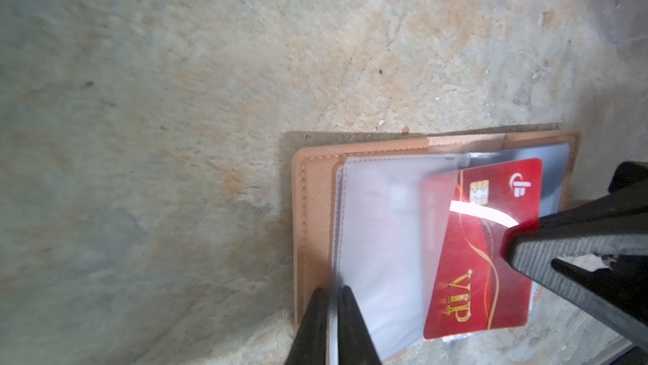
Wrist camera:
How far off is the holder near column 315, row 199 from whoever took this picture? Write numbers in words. nine centimetres
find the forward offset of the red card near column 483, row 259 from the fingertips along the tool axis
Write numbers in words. two centimetres
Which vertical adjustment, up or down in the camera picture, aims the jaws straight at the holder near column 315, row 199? up
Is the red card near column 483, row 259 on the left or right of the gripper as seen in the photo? right
